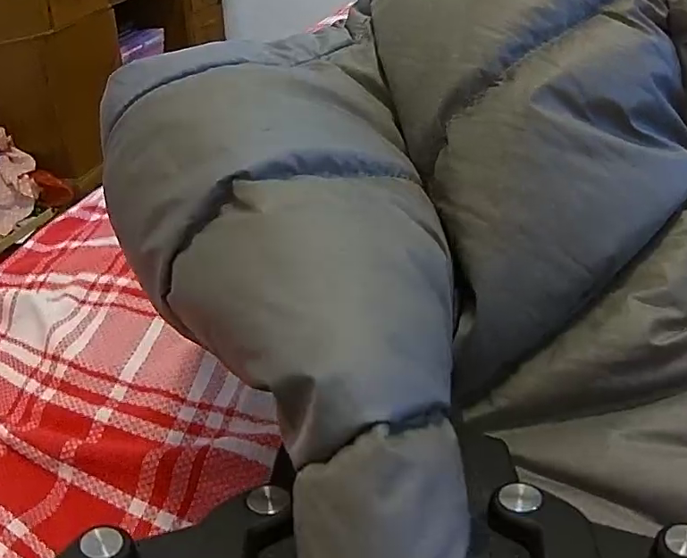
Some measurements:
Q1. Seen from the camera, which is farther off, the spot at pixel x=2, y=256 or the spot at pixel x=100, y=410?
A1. the spot at pixel x=2, y=256

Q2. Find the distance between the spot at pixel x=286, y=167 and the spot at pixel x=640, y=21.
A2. 11.7cm

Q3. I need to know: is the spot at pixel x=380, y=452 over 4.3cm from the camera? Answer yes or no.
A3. yes

